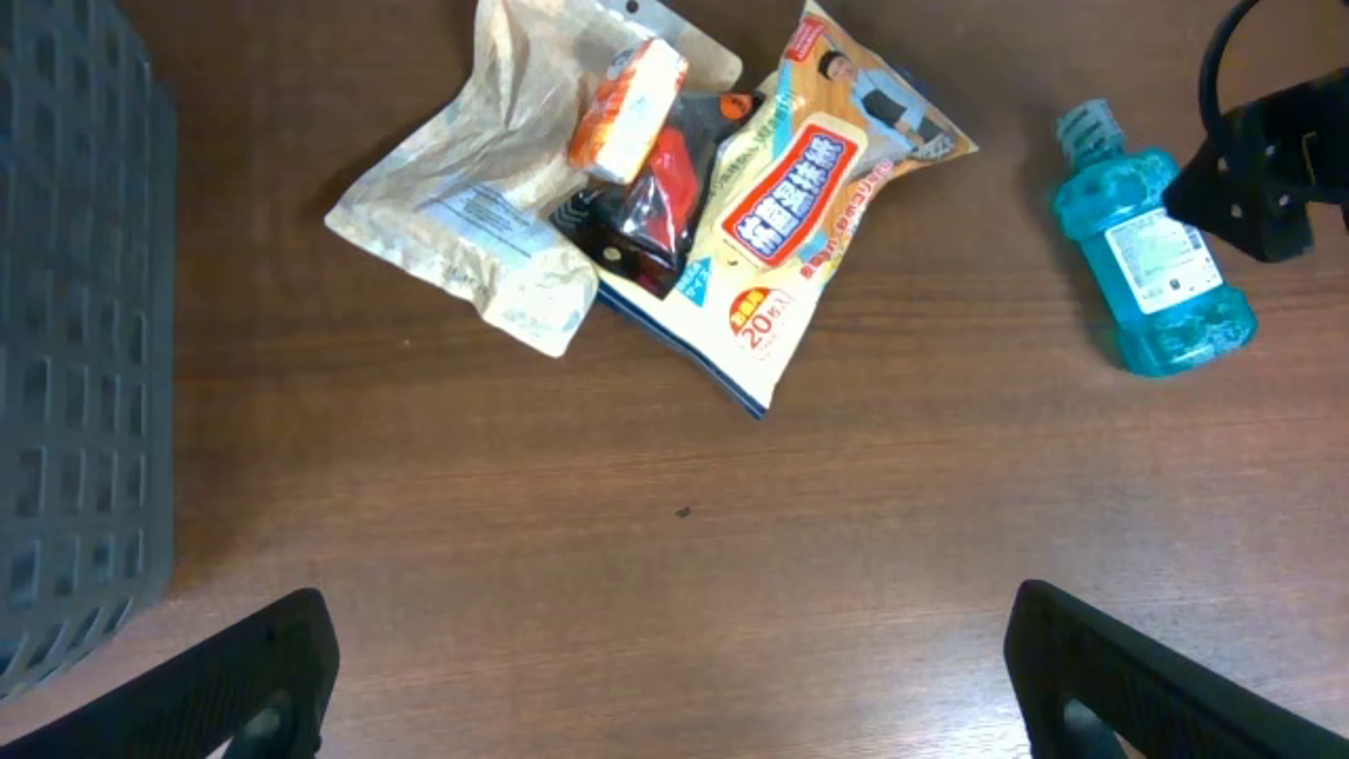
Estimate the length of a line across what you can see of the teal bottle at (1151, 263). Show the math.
True span: about 17.3 cm
Edge pixels: (1075, 111), (1202, 363)
Span in the image = sqrt((1202 - 1075)^2 + (363 - 111)^2) = 282 px
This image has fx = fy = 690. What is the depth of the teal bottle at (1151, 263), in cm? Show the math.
Depth = focal length * true span / span in the image = 690 * 17.3 / 282 = 42.3 cm
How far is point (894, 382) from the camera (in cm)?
42.3
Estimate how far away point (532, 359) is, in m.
0.406
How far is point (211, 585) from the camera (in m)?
0.371
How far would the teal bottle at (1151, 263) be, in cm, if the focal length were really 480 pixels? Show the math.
Depth = focal length * true span / span in the image = 480 * 17.3 / 282 = 29.4 cm
